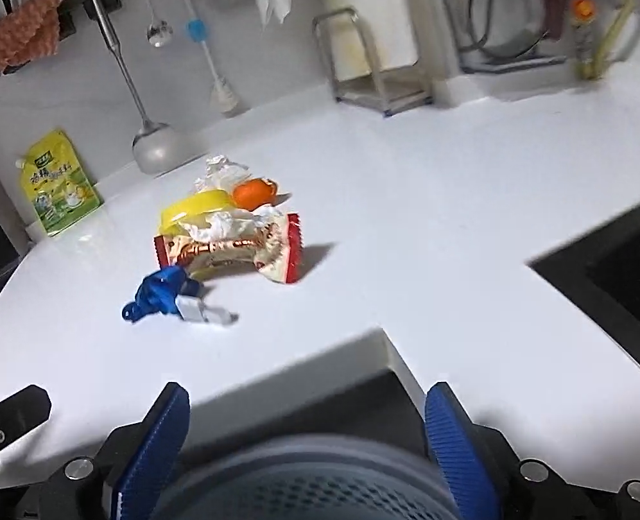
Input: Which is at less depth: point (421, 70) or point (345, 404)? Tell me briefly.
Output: That's point (345, 404).
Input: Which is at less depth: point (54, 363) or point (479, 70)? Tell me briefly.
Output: That's point (54, 363).
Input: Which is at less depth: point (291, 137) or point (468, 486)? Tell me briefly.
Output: That's point (468, 486).
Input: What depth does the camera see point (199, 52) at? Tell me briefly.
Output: 0.603 metres.
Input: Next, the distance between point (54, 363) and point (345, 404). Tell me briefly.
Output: Around 0.242 metres, point to point.
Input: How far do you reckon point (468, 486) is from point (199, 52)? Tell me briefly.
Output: Just about 0.716 metres.
